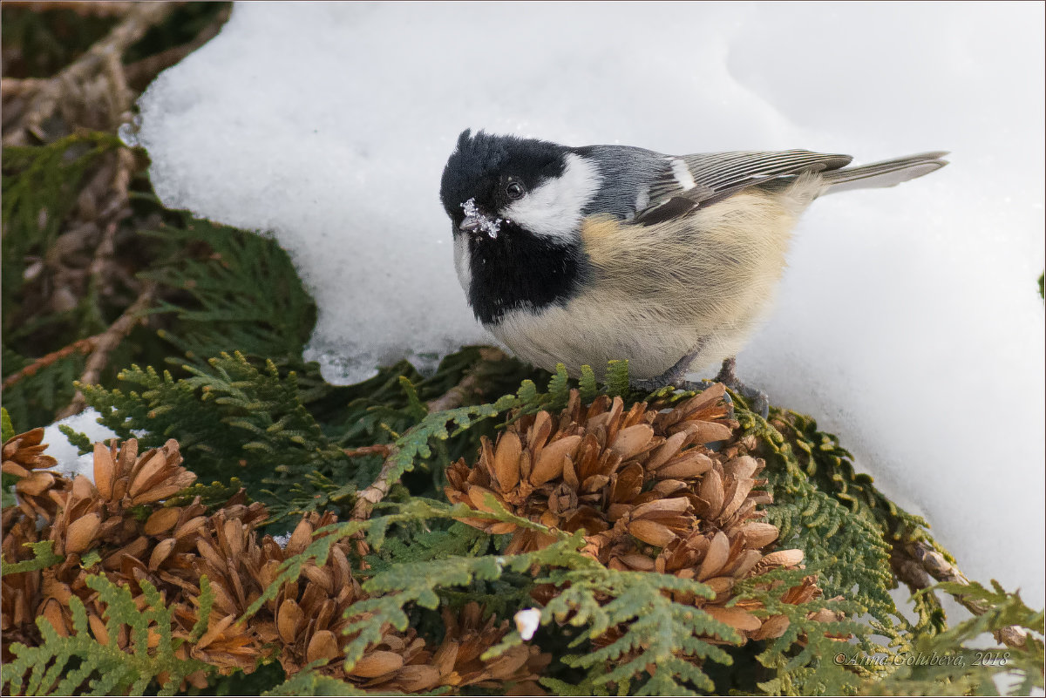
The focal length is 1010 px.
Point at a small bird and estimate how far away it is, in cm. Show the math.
Pixel: (632, 247)
Opposite edges: (456, 259), (946, 163)
Size in pixels = √((946 - 456)² + (259 - 163)²) = 499 px
True size ≈ 9.7 cm
Distance = focal length · true size / size in pixels = 1010 · 9.7 / 499 = 19.6 cm
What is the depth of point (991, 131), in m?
0.240
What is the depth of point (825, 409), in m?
0.203
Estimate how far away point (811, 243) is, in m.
0.226
